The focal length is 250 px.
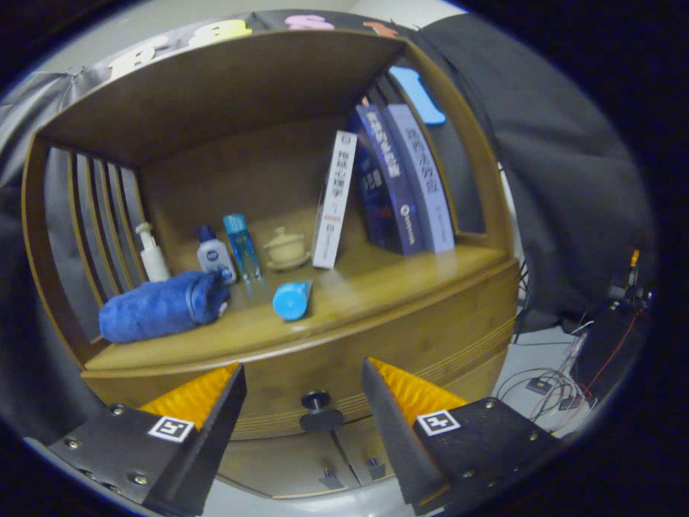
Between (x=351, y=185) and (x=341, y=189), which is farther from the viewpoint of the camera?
(x=351, y=185)

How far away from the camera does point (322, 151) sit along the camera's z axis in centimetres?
51.3

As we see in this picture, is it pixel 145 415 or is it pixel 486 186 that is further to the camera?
pixel 486 186

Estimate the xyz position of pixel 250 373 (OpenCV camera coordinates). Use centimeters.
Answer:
(-7.6, 11.1, 17.4)

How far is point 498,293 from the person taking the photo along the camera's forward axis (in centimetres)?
23.8

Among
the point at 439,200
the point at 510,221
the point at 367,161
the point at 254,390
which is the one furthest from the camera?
the point at 367,161

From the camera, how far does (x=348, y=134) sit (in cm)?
35.0

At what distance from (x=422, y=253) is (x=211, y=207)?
428mm

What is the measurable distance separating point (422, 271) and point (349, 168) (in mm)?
210

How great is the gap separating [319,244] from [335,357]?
0.723ft

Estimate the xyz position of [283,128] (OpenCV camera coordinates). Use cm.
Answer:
(-12.6, -34.7, 48.2)

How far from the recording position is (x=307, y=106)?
1.423 ft

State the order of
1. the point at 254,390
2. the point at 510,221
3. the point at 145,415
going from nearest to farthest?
the point at 145,415 < the point at 254,390 < the point at 510,221

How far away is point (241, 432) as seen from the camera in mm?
175

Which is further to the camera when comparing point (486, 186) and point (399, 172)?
point (399, 172)

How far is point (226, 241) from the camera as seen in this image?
46.8 cm

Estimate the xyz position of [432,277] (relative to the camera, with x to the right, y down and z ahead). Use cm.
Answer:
(9.4, 2.1, 24.8)

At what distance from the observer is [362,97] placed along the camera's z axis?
0.418m

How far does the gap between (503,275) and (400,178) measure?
19.9 centimetres

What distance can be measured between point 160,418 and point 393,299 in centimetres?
20.3

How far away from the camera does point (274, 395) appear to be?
18.2 centimetres

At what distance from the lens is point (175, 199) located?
17.12 inches

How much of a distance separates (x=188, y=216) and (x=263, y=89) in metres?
0.342
